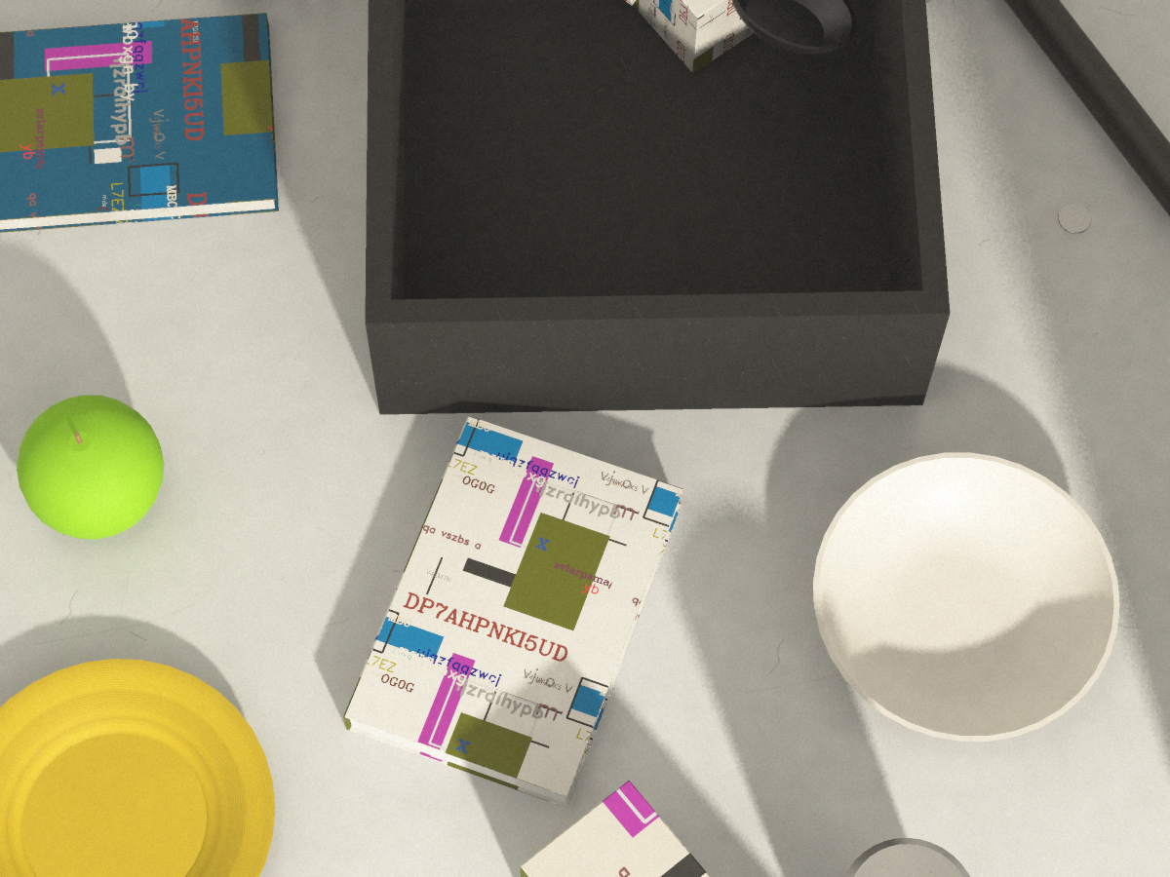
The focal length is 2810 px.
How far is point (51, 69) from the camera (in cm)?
161.1
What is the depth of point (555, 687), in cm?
146.3
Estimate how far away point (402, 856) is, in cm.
145.3
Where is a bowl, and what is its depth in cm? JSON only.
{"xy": [966, 596], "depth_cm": 150.4}
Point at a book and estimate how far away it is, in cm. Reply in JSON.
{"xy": [515, 611], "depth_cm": 147.9}
